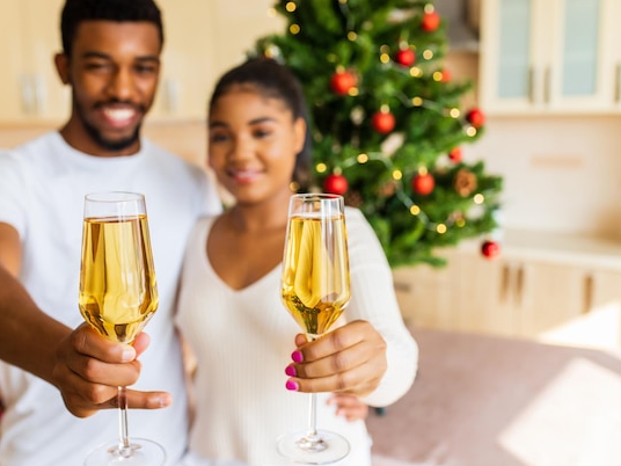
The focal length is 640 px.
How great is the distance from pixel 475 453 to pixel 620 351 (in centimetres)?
67

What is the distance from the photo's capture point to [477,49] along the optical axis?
3.17m

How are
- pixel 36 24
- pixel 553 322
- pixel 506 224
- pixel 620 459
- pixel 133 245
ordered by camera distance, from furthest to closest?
pixel 506 224
pixel 553 322
pixel 36 24
pixel 620 459
pixel 133 245

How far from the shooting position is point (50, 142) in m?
1.06

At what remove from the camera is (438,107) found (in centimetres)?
164

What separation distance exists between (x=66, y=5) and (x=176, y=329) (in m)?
0.55

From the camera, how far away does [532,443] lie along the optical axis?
127 centimetres

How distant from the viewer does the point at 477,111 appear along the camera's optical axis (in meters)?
1.71

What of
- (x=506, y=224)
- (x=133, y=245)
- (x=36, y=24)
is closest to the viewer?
(x=133, y=245)

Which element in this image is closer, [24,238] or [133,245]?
[133,245]

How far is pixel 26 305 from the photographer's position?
771 millimetres

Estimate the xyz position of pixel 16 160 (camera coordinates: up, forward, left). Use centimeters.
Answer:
(12, 102, 47)

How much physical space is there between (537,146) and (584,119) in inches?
10.3

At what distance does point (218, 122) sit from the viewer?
1.04m

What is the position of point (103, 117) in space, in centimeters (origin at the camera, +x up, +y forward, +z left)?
(18, 100, 32)

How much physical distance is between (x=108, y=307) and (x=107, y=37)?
51 cm

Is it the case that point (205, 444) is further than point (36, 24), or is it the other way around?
point (36, 24)

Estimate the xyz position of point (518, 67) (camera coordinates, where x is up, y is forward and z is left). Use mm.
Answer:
(767, 3018, -966)

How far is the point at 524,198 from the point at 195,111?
178 cm

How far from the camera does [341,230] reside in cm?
71

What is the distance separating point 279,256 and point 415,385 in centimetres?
73

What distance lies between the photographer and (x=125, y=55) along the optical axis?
0.96 meters

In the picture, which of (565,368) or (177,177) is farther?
(565,368)
